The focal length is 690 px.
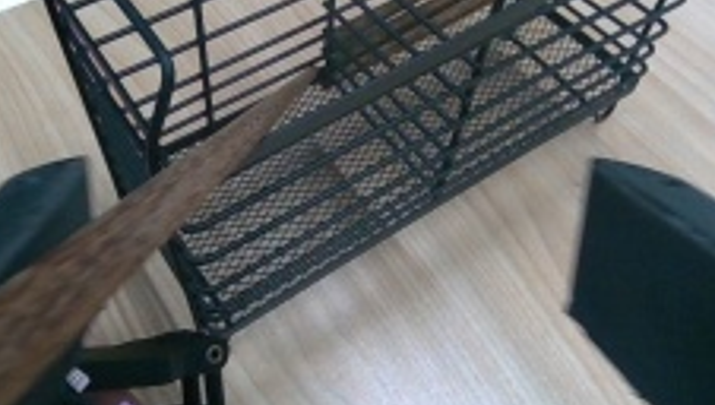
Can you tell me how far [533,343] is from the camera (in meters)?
0.264

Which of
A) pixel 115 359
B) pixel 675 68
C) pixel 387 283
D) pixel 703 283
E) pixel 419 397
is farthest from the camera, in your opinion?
pixel 675 68

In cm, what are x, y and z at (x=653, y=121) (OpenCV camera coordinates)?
(13.2, -3.7, 32.8)

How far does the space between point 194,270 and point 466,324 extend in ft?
0.342

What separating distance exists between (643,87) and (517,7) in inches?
7.21

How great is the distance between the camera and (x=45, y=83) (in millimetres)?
321

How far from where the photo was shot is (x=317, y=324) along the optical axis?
263 mm

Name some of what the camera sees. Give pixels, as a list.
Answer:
- black wire basket (428, 52)

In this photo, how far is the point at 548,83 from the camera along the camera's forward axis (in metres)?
0.330

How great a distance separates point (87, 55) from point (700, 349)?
0.160 metres

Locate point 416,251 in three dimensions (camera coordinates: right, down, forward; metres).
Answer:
(0.022, 0.019, 0.283)

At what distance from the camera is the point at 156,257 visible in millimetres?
273

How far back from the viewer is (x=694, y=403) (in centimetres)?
8.2

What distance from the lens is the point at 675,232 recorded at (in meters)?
0.082

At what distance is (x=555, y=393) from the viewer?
255mm

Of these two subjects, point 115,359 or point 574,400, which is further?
point 574,400

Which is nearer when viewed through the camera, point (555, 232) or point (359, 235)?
point (359, 235)
